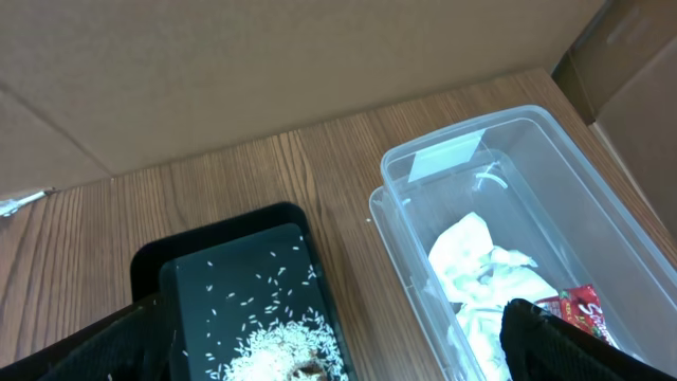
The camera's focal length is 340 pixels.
How much further along its pointing direction must the tool tip go to reach the level of the black tray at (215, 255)? Answer in cm. Tell me briefly.
Approx. 25.1 centimetres.
Which side of the fingers is the black tray on, and how far over? Answer in cm. Tell me briefly.
Maybe 14.4 centimetres left.
